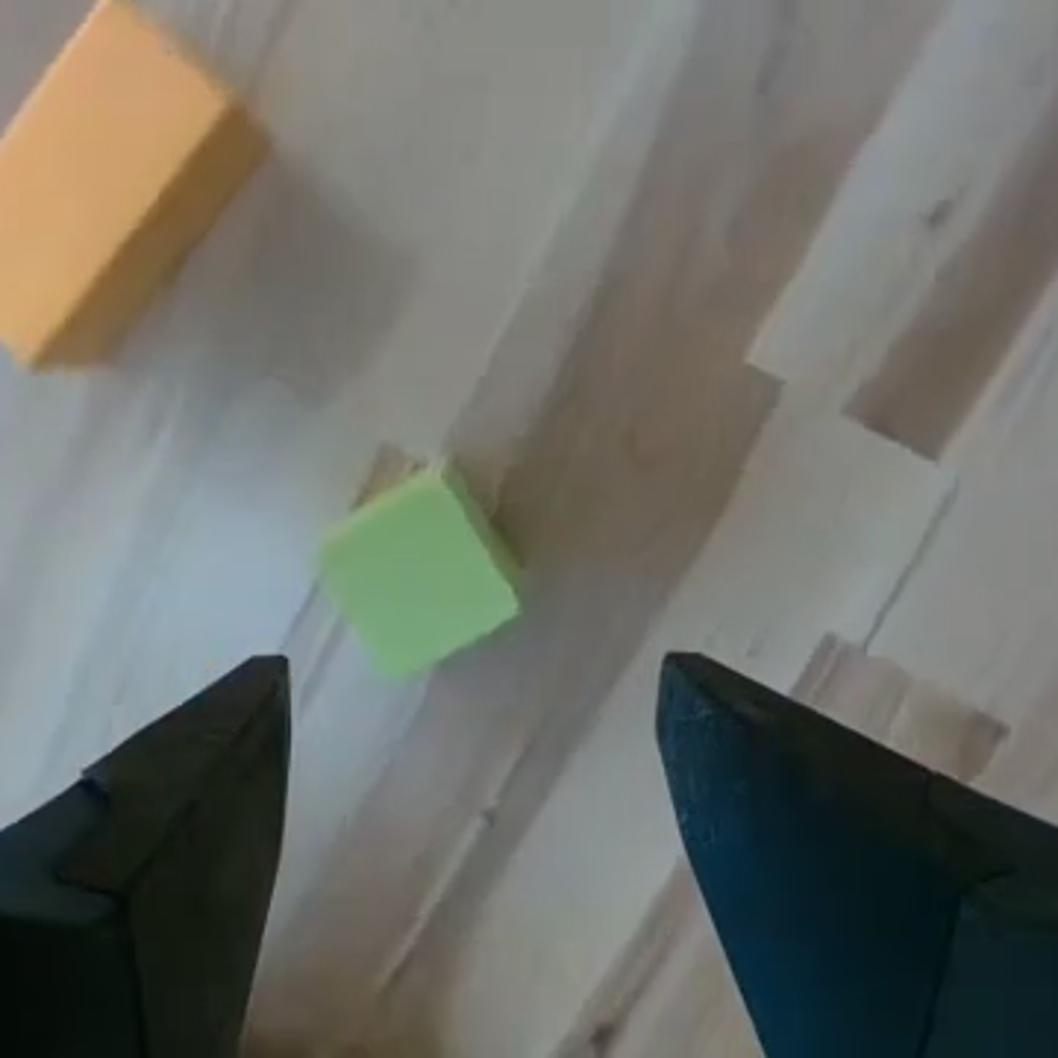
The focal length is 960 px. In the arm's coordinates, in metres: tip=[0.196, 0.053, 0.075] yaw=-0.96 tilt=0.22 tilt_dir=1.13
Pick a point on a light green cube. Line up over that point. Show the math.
Light green cube: at (418, 574)
Where the gripper would land: (496, 590)
Error right in the picture: about -0.013 m
Error up in the picture: about 0.002 m
Picture right, in the arm's axes = (cos(yaw), sin(yaw)) = (cos(-0.96), sin(-0.96)) = (0.574, -0.819)
Picture up, in the arm's axes = (-sin(yaw), cos(yaw)) = (0.819, 0.574)
Move = error right * picture right + error up * picture up = -0.013 * (0.574, -0.819) + 0.002 * (0.819, 0.574) = (-0.006, 0.012) m
Goal = tip + move = (0.196, 0.053) + (-0.006, 0.012) = (0.190, 0.065) m
Distance to move = sqrt((-0.006)^2 + 0.012^2) = 0.013 m
Lined up already (within 0.02 m)? 0.013 < 0.02, so yes
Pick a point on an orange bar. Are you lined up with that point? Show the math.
Orange bar: at (89, 180)
Where the gripper would land: (496, 590)
Error right in the picture: about -0.072 m
Error up in the picture: about 0.071 m
Picture right, in the arm's axes = (cos(yaw), sin(yaw)) = (cos(-0.96), sin(-0.96)) = (0.574, -0.819)
Picture up, in the arm's axes = (-sin(yaw), cos(yaw)) = (0.819, 0.574)
Move = error right * picture right + error up * picture up = -0.072 * (0.574, -0.819) + 0.071 * (0.819, 0.574) = (0.017, 0.100) m
Goal = tip + move = (0.196, 0.053) + (0.017, 0.100) = (0.213, 0.153) m
Distance to move = sqrt(0.017^2 + 0.100^2) = 0.101 m
Lined up (within 0.02 m)? 0.101 >= 0.02, so no
